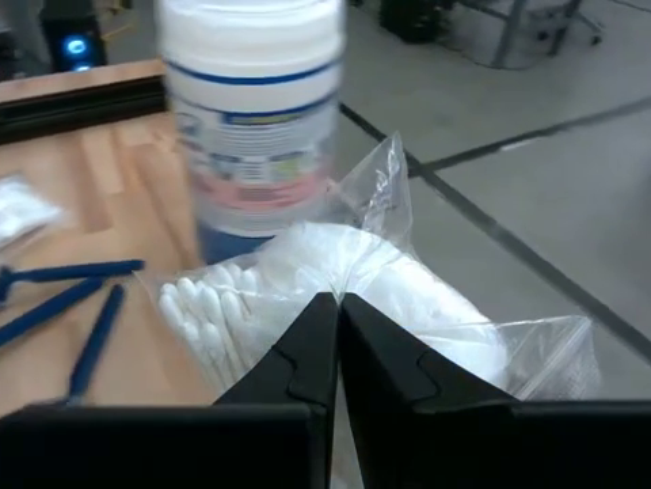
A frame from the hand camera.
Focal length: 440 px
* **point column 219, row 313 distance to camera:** 15 centimeters
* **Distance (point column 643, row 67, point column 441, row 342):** 385 centimeters
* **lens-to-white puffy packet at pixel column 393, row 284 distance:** 15 centimeters
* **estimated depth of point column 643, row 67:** 310 centimeters
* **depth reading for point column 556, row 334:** 16 centimeters
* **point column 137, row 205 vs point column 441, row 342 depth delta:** 28 centimeters
